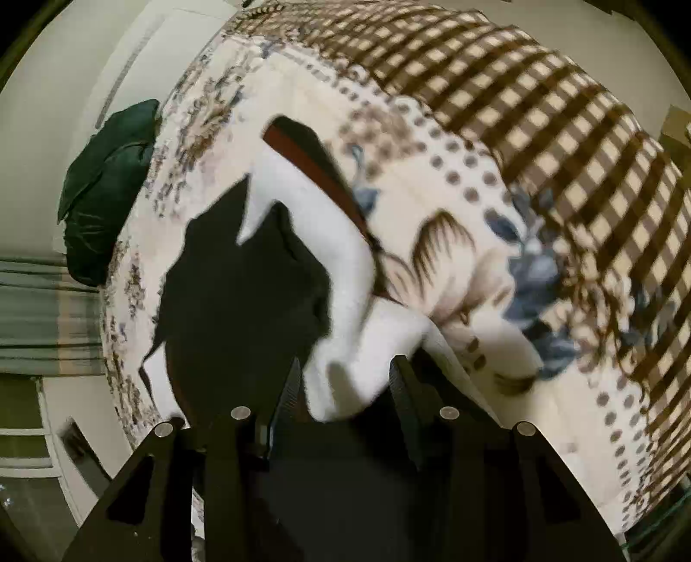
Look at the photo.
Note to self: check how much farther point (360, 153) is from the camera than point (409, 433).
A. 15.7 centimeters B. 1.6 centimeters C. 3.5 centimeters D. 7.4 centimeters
A.

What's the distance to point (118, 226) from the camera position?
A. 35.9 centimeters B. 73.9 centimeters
B.

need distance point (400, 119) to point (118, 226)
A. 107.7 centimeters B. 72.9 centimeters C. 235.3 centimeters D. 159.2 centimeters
A.

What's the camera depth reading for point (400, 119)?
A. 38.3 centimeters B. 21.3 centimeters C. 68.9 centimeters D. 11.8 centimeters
B.

